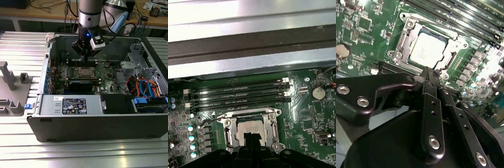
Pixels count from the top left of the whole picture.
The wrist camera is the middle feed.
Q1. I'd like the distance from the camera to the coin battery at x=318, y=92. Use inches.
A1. About 8.8in.

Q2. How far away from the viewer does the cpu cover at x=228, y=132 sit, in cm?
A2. 21.1cm.

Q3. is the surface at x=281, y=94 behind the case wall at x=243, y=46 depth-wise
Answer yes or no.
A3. yes

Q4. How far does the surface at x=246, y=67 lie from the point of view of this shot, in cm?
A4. The depth is 7.2cm.

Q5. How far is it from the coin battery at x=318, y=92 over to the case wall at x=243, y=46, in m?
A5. 0.189m or so.

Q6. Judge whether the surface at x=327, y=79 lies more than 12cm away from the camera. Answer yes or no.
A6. yes

